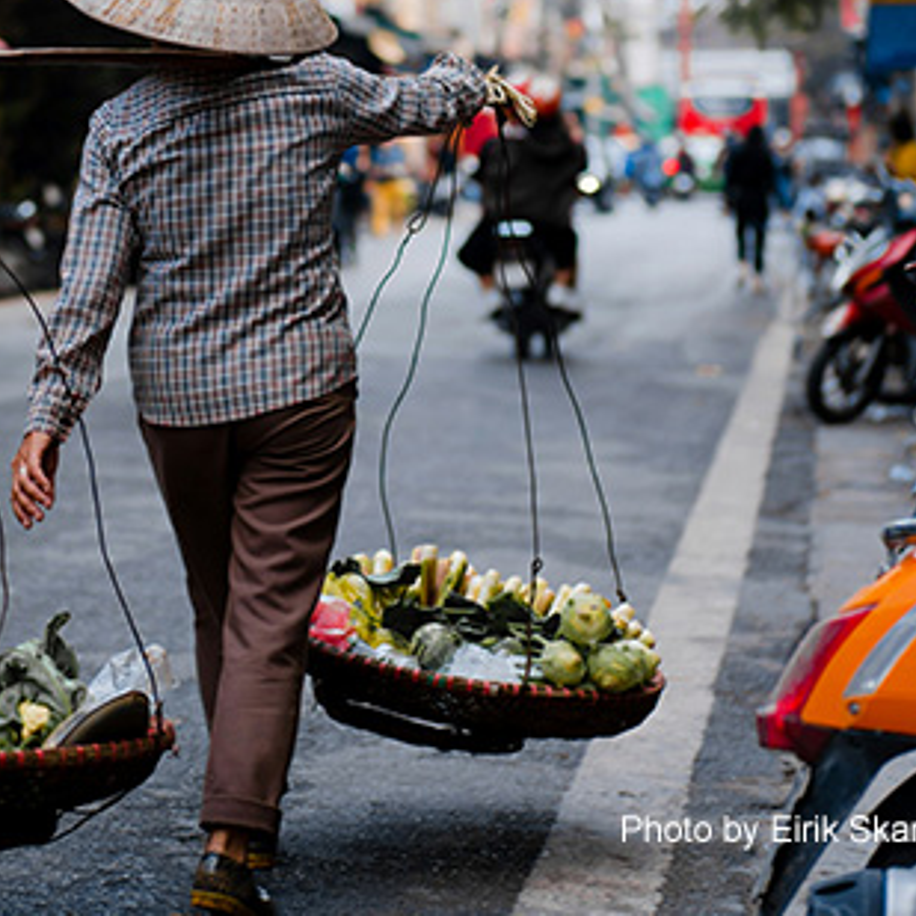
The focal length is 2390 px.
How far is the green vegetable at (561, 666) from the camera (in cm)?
460.2
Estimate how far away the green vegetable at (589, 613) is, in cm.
468.4
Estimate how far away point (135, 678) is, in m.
4.291
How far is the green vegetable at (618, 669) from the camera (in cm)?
460.2
